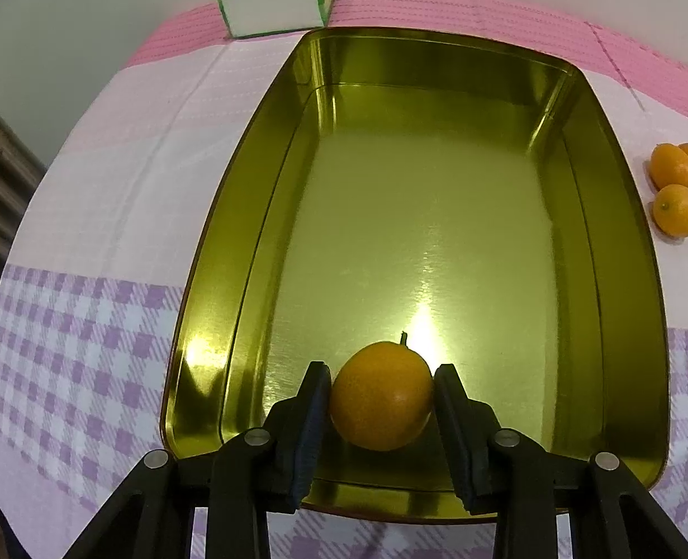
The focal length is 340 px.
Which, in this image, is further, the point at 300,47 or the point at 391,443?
the point at 300,47

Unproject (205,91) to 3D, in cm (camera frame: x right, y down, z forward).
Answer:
(-11.5, -15.0, 23.3)

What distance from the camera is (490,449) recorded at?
0.230ft

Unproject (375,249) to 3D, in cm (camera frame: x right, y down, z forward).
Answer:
(1.5, -1.4, 16.2)

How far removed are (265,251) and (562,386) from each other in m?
0.15

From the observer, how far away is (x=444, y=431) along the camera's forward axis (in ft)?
0.29

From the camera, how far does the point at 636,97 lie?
203 millimetres

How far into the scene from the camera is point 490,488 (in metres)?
0.06

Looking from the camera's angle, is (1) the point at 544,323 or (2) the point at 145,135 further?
(2) the point at 145,135

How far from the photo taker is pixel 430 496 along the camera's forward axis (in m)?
0.11

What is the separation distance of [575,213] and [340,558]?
21.2 cm

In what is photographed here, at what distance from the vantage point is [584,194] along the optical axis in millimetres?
156

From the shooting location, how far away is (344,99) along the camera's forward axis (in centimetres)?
20.7

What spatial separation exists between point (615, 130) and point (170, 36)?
476mm

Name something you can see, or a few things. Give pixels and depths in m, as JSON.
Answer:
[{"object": "smooth orange", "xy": [381, 393], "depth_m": 0.101}]

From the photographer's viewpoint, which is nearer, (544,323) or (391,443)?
(391,443)

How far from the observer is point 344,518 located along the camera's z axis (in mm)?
118

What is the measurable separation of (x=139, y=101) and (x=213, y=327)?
25.8 cm
